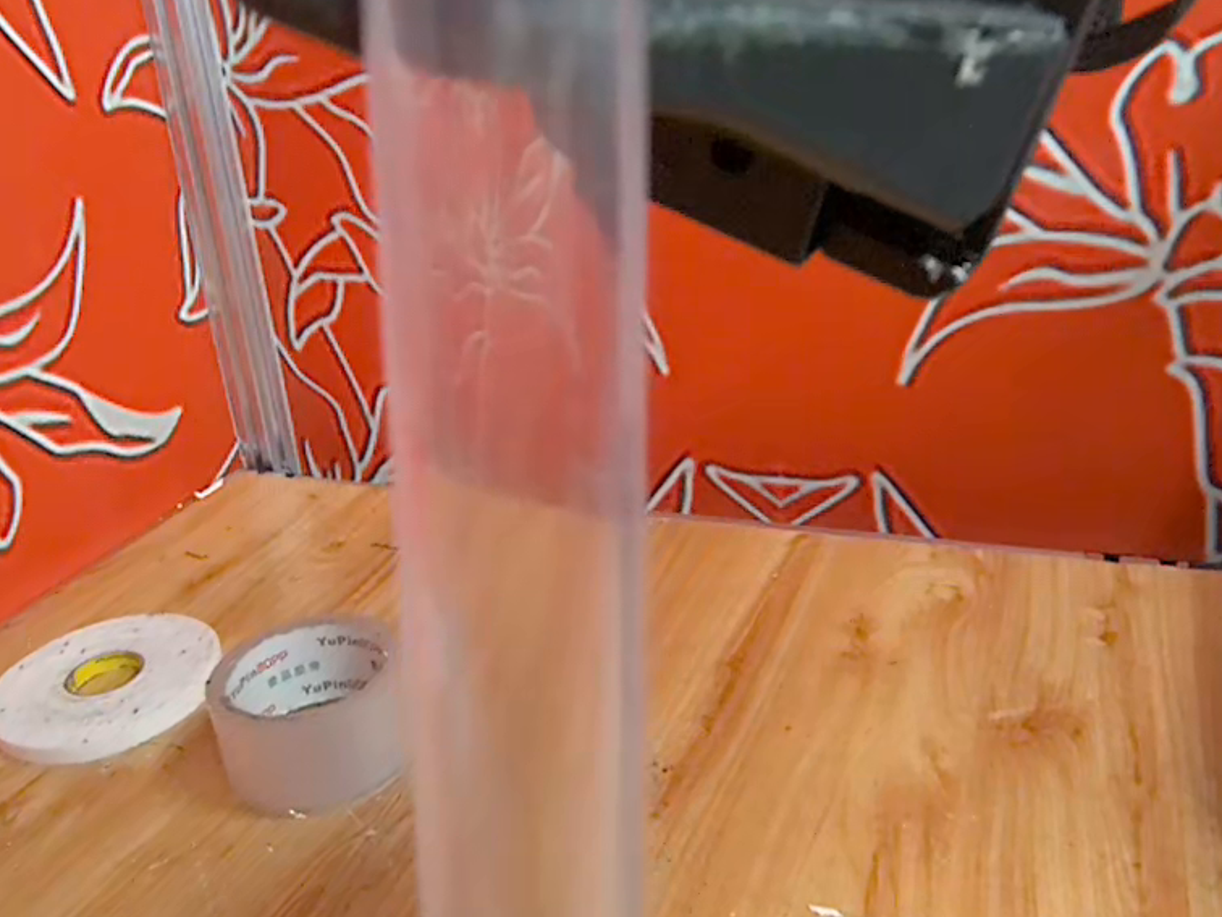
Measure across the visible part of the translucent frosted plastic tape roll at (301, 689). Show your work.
True size ≈ 9.3 cm
Edges: (299, 625), (310, 812)
Size in the image = √((310 − 299)² + (812 − 625)²) = 187 px
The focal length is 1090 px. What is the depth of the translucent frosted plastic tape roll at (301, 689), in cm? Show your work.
Depth = focal length × true size ÷ size in the image = 1090 × 9.3 ÷ 187 = 54.2 cm
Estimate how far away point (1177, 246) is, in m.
0.61
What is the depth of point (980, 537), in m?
0.72
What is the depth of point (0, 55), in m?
0.69
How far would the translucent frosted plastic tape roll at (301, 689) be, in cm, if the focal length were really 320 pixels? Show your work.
Depth = focal length × true size ÷ size in the image = 320 × 9.3 ÷ 187 = 15.9 cm
